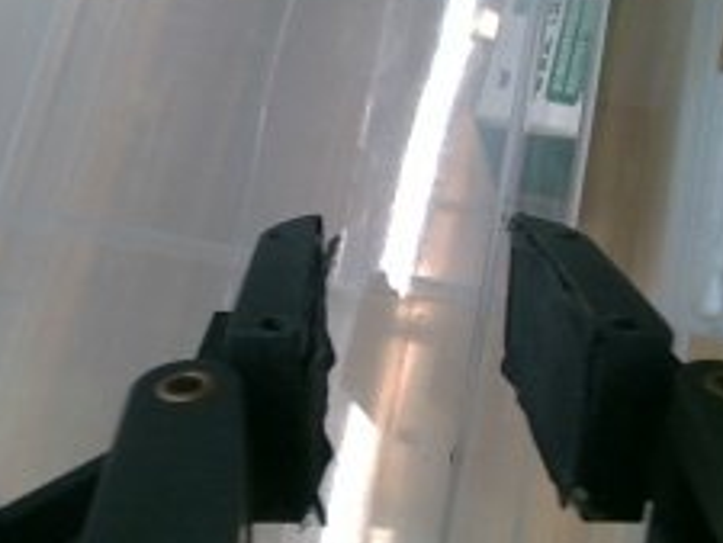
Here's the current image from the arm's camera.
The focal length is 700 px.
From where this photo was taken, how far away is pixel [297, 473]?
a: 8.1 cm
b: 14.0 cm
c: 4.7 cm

a

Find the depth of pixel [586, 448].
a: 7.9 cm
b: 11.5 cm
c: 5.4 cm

a

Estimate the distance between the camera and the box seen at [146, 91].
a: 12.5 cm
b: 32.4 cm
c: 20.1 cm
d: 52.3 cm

b

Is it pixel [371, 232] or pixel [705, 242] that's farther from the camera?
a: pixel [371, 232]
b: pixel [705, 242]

a

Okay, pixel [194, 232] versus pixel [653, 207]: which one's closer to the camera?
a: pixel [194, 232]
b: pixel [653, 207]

b

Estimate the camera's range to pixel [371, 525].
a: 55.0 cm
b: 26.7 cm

b

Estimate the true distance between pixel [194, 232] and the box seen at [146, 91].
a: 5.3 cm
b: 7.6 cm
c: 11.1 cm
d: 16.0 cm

b

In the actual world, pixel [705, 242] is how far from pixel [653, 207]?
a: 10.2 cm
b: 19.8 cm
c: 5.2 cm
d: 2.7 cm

a

